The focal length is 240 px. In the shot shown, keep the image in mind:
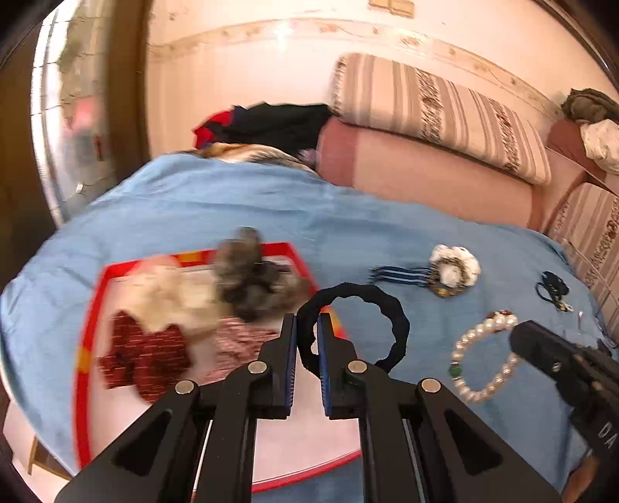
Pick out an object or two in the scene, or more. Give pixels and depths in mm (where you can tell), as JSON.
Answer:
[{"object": "black hair tie", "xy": [354, 327]}, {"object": "red-rimmed tray", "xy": [91, 310]}, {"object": "grey furry scrunchie", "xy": [252, 279], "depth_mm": 221}]

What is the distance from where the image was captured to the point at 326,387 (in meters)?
0.073

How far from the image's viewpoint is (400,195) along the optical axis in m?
0.597

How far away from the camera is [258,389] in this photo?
0.234 ft

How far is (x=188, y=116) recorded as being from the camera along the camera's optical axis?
0.855 m

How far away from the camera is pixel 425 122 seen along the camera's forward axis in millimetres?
466

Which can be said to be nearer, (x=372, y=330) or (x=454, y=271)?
(x=372, y=330)

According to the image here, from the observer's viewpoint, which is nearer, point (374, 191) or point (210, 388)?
point (210, 388)

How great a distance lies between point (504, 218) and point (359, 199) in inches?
19.47

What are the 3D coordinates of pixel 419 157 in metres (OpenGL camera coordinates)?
(0.301, 0.273, -0.547)

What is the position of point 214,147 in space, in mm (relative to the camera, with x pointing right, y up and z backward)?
(-285, 344, -633)

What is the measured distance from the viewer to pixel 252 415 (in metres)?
0.062

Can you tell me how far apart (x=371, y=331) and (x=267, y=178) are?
1.444ft

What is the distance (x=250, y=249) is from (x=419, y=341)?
218mm

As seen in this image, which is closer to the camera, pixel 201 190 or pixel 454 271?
pixel 454 271

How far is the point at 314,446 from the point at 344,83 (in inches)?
27.69

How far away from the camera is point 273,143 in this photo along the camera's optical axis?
64.6cm

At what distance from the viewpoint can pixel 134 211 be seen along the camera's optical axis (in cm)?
40.7
